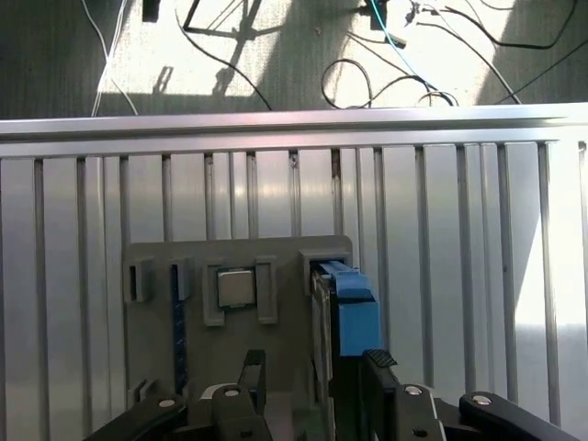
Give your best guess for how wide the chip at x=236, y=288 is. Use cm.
approximately 3.2 centimeters
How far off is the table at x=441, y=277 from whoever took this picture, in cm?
approximately 34.6 centimeters
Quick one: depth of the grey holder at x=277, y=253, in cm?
approximately 33.3 centimeters
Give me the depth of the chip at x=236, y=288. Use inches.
approximately 12.7 inches
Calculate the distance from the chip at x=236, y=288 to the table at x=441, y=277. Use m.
approximately 0.193 meters
